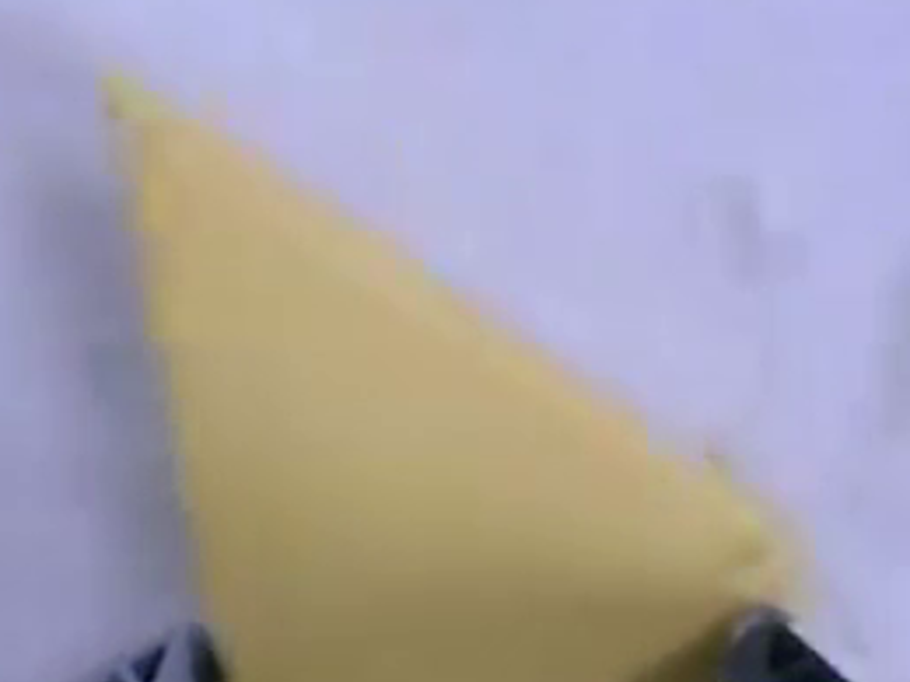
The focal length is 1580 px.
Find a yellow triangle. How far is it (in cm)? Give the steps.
Pixel: (470, 589)
Endpoints: (203, 601), (742, 495)
Apparent span = sqrt((742 - 203)**2 + (601 - 495)**2) = 549 px
Physical span ~ 4.1 cm
Depth = focal length * physical span / apparent span = 1580 * 4.1 / 549 = 11.8 cm
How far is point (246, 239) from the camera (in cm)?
10.9
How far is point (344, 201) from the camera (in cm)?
11.3
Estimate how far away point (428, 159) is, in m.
0.11
